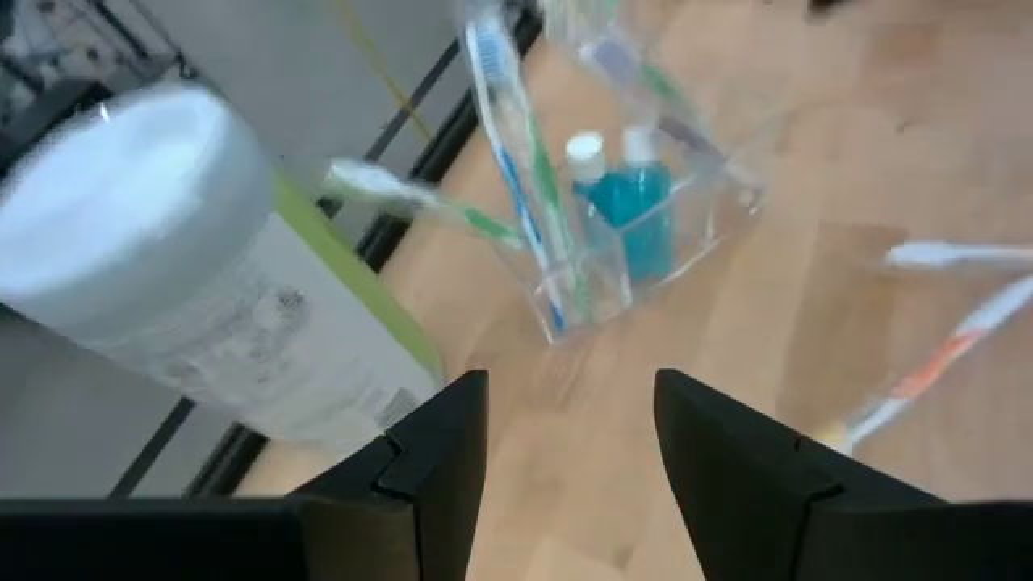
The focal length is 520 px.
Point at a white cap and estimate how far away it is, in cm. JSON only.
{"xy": [586, 155], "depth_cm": 29.6}
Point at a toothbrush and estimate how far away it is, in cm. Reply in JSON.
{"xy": [360, 179], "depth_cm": 25.0}
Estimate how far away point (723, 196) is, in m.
0.374
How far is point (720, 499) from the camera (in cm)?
7.7
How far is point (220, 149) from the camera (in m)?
0.192
